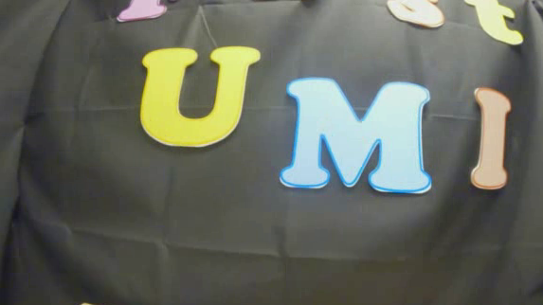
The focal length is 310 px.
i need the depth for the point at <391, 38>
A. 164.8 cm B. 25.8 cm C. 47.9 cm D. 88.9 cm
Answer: D
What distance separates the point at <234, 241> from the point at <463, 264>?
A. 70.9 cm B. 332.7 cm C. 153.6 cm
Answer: A
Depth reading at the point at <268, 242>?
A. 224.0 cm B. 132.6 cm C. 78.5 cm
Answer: C
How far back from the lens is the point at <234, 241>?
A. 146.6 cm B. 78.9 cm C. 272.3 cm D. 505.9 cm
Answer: B
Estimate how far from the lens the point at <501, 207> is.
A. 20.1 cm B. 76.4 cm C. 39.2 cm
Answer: B
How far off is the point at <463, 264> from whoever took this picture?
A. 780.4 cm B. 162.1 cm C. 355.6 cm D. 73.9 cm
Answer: D
